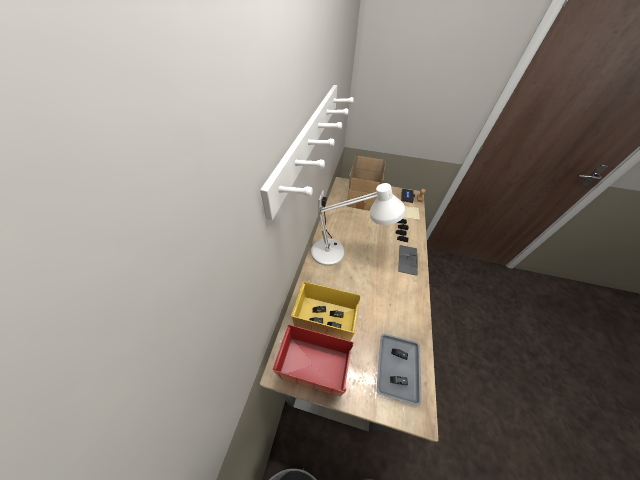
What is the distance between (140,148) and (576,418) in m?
2.522

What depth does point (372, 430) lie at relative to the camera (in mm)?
1297

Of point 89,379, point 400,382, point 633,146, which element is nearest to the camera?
point 89,379

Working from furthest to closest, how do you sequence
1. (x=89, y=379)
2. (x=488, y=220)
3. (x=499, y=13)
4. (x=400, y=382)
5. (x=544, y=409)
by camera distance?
(x=488, y=220) > (x=544, y=409) > (x=499, y=13) > (x=400, y=382) > (x=89, y=379)

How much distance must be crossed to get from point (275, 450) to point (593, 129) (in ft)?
8.530

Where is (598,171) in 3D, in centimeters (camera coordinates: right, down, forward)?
(176.2, -43.3, 146.0)

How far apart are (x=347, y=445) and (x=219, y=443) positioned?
1138 millimetres

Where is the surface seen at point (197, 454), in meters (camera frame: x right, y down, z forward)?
(-0.250, 0.439, 0.472)

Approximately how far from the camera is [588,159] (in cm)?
143.1

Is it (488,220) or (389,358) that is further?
(488,220)

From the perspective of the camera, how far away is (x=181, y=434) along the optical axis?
1.310ft

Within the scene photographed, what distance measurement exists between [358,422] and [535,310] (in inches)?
68.94

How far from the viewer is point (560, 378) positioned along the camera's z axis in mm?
1620

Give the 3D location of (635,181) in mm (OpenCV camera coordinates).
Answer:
(1986, -368, 1452)

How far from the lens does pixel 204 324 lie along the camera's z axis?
0.399 metres

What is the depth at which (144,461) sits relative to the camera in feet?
1.059

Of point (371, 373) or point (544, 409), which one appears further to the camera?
point (544, 409)

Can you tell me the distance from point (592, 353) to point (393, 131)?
2.226 metres

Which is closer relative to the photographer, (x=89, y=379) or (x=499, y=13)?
(x=89, y=379)

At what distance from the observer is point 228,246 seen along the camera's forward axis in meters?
0.422

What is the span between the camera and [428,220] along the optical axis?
207.2 cm

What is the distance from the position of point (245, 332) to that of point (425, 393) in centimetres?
66.1

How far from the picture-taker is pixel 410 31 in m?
1.211
